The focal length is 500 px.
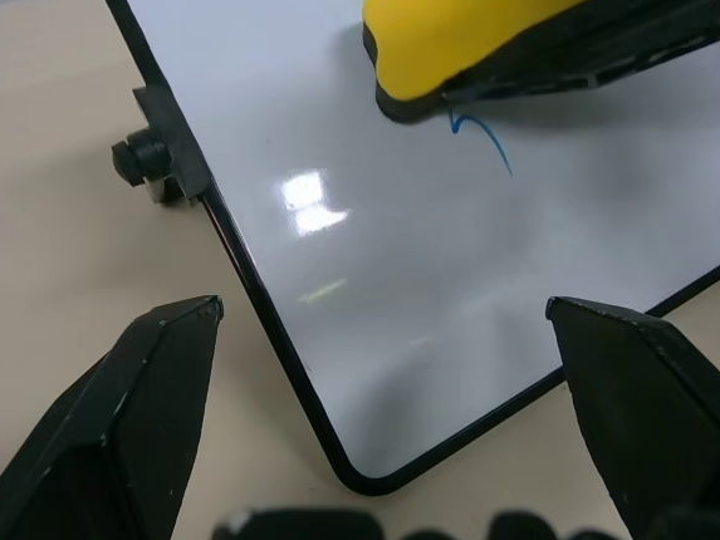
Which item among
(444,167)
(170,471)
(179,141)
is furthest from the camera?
(444,167)

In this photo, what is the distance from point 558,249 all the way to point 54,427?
14.7cm

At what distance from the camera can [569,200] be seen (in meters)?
0.165

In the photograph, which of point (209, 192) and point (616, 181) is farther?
point (616, 181)

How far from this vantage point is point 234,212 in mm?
137

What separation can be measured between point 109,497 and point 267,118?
0.109 meters

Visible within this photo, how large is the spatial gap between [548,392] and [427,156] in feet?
0.273

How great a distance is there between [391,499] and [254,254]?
8.0 cm

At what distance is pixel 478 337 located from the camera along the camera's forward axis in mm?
152

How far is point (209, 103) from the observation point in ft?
0.453

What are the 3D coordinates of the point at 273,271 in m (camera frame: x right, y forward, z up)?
(-0.024, 0.138, -0.001)

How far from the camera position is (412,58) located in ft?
0.442

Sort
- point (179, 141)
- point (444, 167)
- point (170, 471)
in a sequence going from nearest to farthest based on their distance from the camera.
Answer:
1. point (170, 471)
2. point (179, 141)
3. point (444, 167)

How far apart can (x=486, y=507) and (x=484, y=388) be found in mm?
33

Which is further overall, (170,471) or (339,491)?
(339,491)

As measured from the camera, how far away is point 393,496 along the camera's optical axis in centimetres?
14.2

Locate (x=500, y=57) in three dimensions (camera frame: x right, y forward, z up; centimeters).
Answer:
(3.6, 12.9, 5.5)

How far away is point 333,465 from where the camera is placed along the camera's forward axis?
0.138 meters

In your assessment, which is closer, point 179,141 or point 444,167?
point 179,141

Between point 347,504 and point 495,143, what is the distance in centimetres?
11.9

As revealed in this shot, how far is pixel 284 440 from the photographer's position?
156 mm

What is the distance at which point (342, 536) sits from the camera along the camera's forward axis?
4.9cm

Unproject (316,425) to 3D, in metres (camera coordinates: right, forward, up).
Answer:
(-0.012, 0.138, -0.043)
